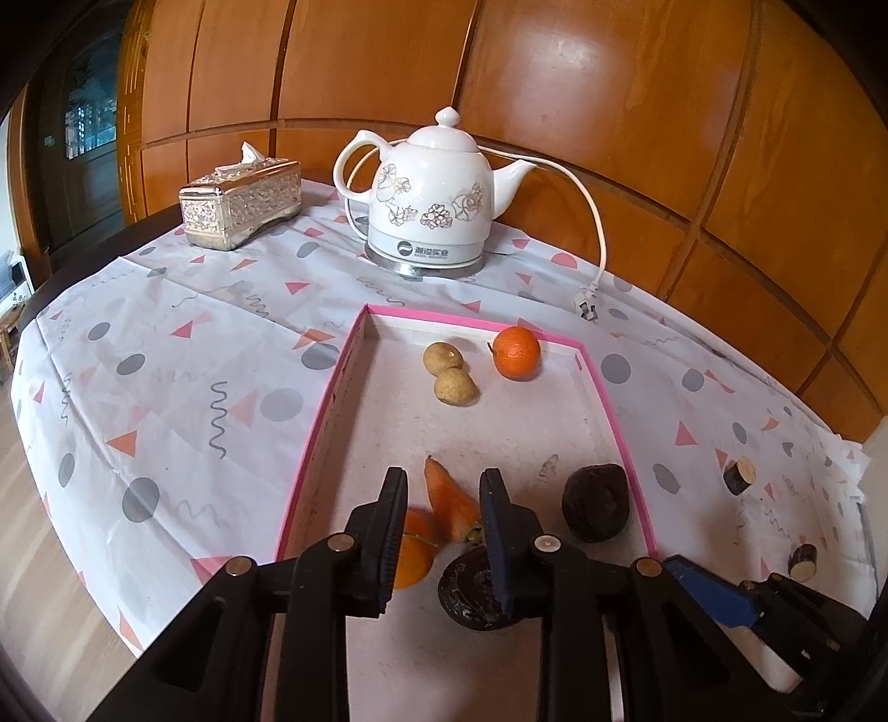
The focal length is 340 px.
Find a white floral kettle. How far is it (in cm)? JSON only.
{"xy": [436, 196], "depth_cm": 30.6}
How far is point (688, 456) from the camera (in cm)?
24.4
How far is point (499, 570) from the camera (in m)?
0.07
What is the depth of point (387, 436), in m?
0.20
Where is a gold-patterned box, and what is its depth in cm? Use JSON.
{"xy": [229, 204], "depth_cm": 32.5}
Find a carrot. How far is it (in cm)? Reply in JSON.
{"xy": [454, 510], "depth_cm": 15.9}
